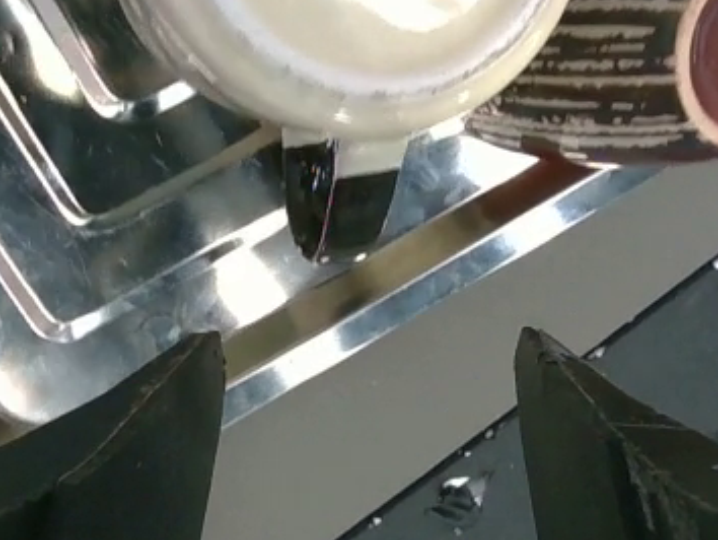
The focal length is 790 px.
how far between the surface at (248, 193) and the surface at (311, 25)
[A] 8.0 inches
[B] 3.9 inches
B
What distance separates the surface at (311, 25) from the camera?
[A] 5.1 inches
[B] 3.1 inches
A
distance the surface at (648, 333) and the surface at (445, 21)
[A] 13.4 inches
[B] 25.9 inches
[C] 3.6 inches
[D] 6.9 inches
D
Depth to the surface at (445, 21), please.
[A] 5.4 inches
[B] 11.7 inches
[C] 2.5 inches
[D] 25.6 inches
A
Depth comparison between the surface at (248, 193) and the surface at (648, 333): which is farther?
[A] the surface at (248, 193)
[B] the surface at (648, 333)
B
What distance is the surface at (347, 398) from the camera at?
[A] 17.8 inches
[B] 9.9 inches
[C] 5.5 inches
B
